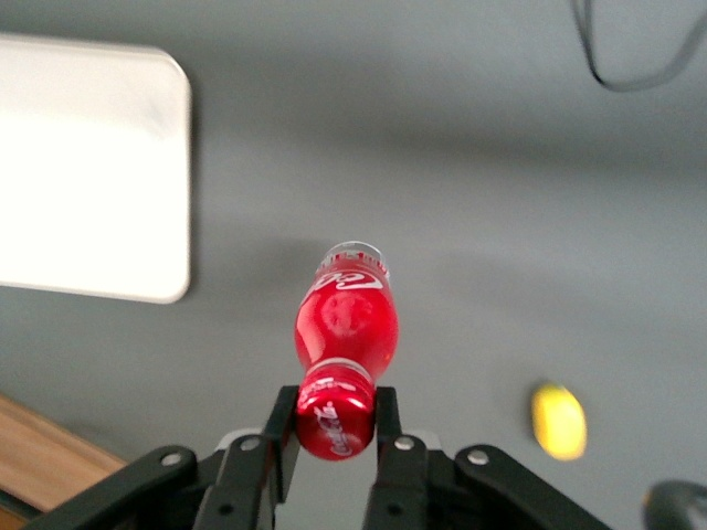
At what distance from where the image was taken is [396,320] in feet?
0.663

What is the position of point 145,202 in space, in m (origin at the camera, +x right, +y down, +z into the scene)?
(-0.238, -0.070, 0.473)

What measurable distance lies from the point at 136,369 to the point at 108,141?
0.271m

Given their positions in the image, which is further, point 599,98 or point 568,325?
point 568,325

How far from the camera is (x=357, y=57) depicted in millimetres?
430

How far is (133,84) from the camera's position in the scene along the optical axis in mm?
445

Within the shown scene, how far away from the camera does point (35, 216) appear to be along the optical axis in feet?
1.585

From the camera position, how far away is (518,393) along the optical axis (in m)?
0.505

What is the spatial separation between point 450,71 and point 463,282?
222 millimetres

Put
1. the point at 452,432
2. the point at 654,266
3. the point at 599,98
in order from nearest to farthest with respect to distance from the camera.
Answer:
the point at 599,98 → the point at 654,266 → the point at 452,432

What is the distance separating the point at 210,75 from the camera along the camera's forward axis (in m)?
0.440

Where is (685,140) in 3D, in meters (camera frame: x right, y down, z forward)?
(0.336, -0.128, 0.433)

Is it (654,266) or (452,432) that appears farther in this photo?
(452,432)

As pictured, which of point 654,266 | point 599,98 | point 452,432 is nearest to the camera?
point 599,98

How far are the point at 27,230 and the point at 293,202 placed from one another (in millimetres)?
314

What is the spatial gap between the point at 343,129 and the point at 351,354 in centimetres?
33.4

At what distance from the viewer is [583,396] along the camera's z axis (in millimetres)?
502

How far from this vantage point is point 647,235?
456 mm

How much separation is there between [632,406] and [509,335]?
17.6 cm

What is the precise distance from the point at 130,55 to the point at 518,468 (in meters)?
0.511

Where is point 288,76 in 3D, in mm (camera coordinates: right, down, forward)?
(-72, -195, 437)

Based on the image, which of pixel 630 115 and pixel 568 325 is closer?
pixel 630 115

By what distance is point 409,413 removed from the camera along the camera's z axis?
1.700ft
